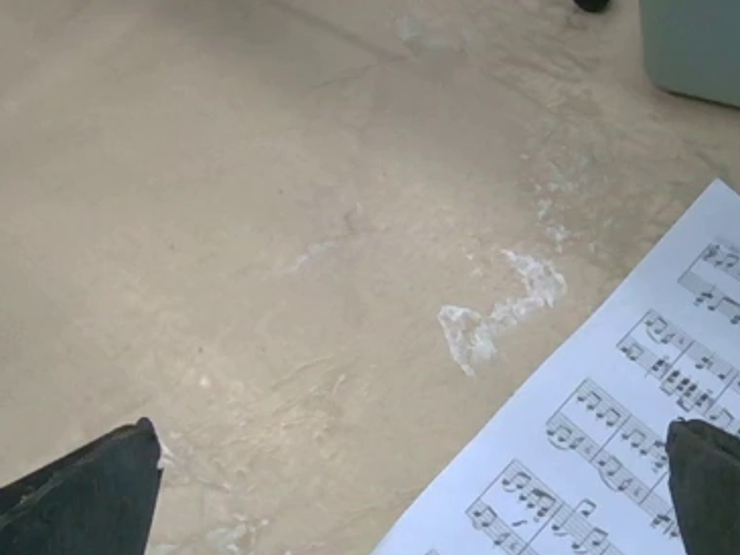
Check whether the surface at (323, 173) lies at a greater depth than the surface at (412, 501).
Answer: Yes
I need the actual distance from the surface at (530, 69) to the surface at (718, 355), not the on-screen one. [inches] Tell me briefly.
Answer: Looks like 6.5 in.
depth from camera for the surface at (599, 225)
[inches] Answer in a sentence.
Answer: It's about 14.8 in away.
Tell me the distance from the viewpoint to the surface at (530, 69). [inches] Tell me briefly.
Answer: Depth: 16.5 in.
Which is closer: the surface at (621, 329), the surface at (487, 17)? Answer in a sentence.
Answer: The surface at (621, 329) sits closer.
